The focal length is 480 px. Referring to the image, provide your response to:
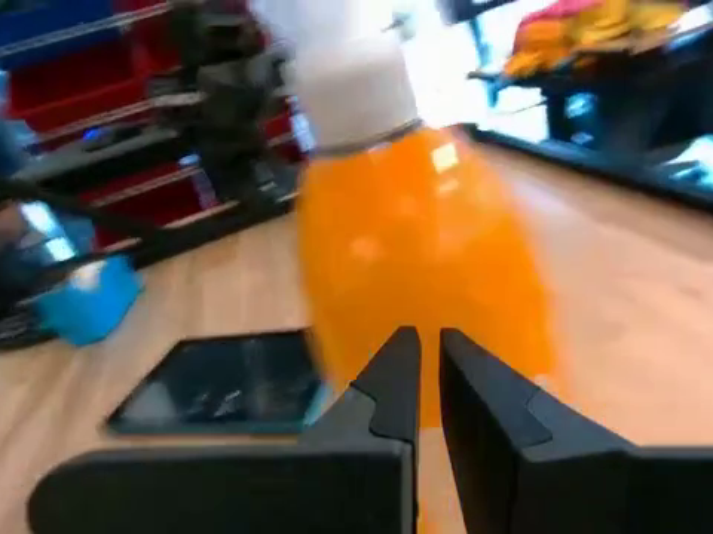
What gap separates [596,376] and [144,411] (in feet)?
1.125

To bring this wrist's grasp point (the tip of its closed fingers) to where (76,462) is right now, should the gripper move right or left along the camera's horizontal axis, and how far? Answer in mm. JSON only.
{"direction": "left", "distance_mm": 40}

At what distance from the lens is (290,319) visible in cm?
46.3

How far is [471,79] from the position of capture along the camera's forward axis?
1518 millimetres

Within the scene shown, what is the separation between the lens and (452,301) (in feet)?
0.427

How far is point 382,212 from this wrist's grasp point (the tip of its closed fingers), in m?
0.041

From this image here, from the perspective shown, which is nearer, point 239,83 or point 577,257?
point 577,257

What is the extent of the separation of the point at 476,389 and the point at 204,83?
0.542 meters

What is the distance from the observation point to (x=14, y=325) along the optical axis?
619 mm

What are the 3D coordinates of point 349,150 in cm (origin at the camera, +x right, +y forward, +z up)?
(-0.2, 13.0, 3.1)

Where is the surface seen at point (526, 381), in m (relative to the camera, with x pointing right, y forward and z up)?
(0.027, 0.075, -0.018)

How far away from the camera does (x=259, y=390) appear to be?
1.231 feet

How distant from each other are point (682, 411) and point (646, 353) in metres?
0.050

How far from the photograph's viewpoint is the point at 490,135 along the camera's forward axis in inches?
29.34

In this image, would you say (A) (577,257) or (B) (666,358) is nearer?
(B) (666,358)

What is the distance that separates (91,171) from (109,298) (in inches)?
22.78

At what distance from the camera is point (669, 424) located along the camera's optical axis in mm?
246

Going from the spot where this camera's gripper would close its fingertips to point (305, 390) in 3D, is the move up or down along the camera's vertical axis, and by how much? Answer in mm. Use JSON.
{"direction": "down", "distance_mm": 72}

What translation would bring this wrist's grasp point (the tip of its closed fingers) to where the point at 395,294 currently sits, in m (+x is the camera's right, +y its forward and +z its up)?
(-0.008, 0.022, 0.012)

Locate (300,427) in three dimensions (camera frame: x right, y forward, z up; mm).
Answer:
(-37, 325, -108)

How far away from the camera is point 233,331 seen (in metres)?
0.475

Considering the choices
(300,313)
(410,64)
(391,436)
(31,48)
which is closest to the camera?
(391,436)

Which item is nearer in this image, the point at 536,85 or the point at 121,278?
the point at 121,278

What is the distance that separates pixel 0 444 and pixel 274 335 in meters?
0.245

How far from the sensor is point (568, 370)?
0.987 ft

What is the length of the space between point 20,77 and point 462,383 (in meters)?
2.595

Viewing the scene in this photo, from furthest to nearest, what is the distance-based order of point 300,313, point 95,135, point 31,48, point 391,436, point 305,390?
point 31,48 > point 95,135 > point 300,313 > point 305,390 > point 391,436
